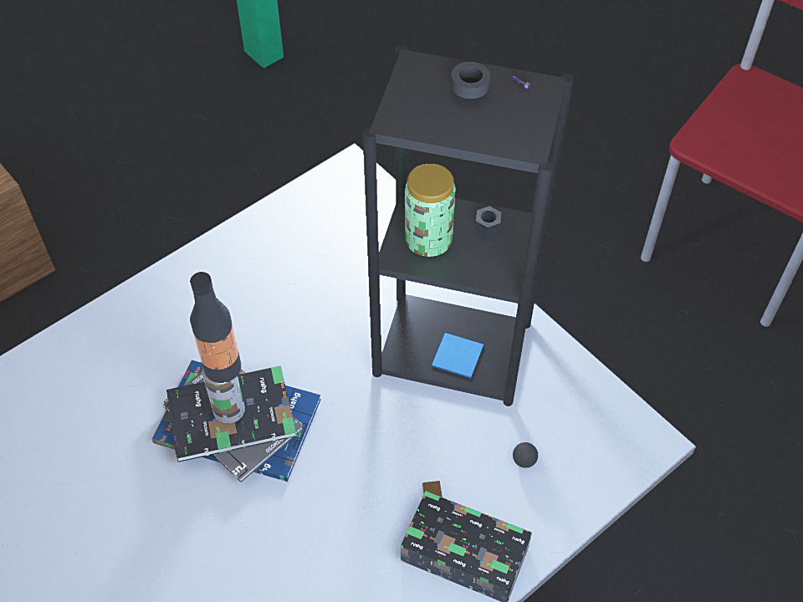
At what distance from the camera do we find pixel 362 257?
2.054 meters

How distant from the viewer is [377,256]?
1.618 m

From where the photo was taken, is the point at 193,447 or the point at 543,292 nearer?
the point at 193,447

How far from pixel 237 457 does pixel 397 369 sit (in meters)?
0.319

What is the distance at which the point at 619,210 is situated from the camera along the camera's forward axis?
321.7 cm

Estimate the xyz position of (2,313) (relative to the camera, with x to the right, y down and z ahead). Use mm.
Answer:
(-1118, 34, 2995)

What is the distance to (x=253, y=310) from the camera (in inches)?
77.95

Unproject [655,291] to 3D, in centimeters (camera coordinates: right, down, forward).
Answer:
(72.3, -2.7, 304.0)

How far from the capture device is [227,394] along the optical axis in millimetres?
1716

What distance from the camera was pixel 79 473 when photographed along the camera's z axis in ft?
5.857

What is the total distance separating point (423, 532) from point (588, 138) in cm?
202.2

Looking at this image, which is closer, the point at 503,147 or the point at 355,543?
the point at 503,147

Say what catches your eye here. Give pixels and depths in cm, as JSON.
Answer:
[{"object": "nut", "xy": [488, 226], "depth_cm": 167.2}, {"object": "book", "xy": [247, 431], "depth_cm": 178.6}]

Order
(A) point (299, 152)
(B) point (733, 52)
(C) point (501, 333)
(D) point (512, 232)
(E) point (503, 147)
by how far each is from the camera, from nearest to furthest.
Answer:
(E) point (503, 147) → (D) point (512, 232) → (C) point (501, 333) → (A) point (299, 152) → (B) point (733, 52)

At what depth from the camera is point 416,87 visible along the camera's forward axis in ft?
4.800

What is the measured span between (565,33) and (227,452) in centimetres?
240.0

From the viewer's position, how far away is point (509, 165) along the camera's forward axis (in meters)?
1.394

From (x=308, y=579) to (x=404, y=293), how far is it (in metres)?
0.561
